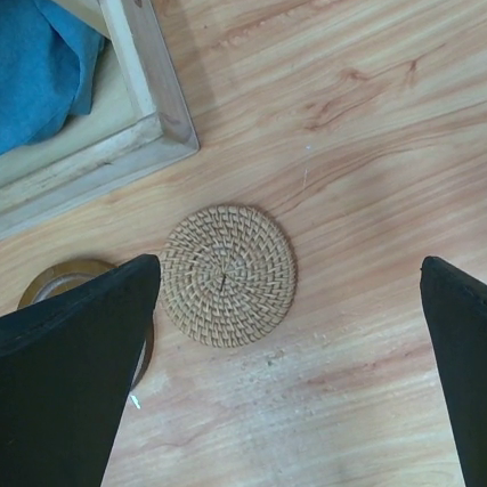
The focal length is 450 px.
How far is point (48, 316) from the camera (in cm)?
9.1
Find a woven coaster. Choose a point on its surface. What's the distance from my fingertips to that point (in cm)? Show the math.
Where the fingertips would meet: at (287, 268), depth ≈ 14.9 cm
Woven coaster: at (226, 275), depth ≈ 30.6 cm
Ahead = object depth - fingertip depth = 30.6 - 14.9 = 15.7 cm
Right of the fingertips ≈ -4.9 cm
Down from the fingertips ≈ 2.5 cm
Straight-line distance = √(ahead² + right² + down²) = √(15.7² + (-4.9)² + 2.5²) = 16.6 cm
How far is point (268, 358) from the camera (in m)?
0.303
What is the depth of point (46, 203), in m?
0.303
